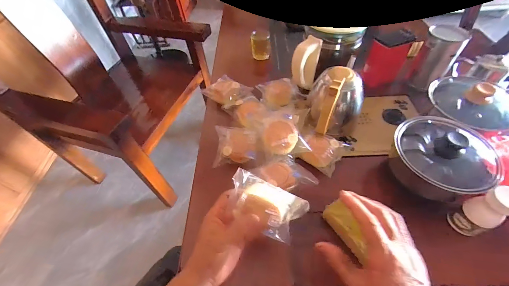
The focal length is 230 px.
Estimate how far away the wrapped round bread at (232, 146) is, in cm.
50.9
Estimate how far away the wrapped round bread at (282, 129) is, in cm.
48.6
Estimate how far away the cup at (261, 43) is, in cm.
74.2
